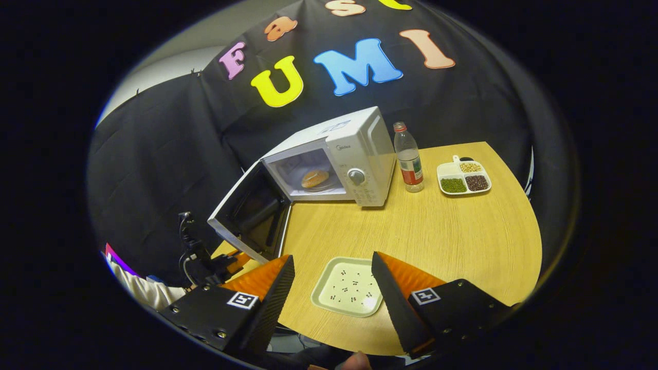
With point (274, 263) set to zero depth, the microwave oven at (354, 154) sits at 9.4 in.
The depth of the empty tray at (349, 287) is 11.2 in.
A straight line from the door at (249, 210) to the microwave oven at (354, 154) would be 13.1 in long.
